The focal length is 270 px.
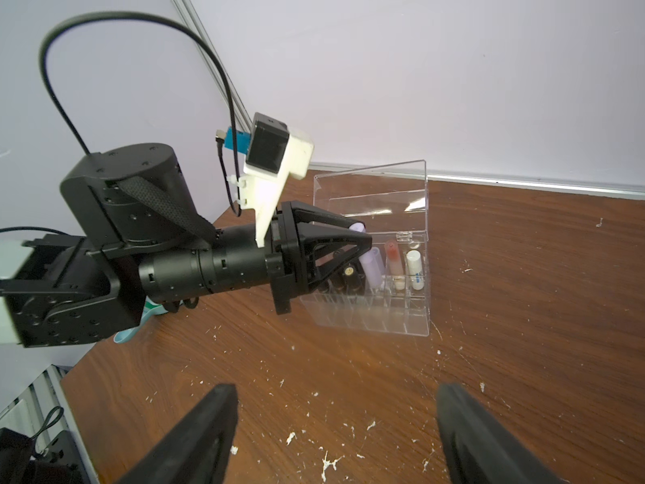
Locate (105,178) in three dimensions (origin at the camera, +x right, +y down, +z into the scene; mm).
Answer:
(-143, -39, 179)

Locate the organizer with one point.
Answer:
(406,322)

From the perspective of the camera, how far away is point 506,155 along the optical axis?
49.3cm

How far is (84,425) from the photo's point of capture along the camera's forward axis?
0.473 metres

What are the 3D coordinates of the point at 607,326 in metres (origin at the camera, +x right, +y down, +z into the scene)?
(0.345, 0.096, 0.324)

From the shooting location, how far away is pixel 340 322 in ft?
1.400

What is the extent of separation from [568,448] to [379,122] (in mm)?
560

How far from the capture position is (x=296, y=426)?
0.362 m

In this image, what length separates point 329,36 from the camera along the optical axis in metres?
0.531

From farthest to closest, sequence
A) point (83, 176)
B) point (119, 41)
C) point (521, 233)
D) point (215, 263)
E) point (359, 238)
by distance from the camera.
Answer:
point (119, 41)
point (521, 233)
point (359, 238)
point (215, 263)
point (83, 176)

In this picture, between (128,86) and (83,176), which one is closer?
(83,176)

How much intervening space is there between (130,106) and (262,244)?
61.5 cm

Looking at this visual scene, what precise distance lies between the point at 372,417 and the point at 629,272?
0.383 metres

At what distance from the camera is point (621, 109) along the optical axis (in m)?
0.364

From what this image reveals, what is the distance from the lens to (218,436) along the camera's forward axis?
81 mm

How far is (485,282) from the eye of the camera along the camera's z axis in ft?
1.349

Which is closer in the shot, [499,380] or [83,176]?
[83,176]

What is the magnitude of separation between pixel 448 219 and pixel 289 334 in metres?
0.354
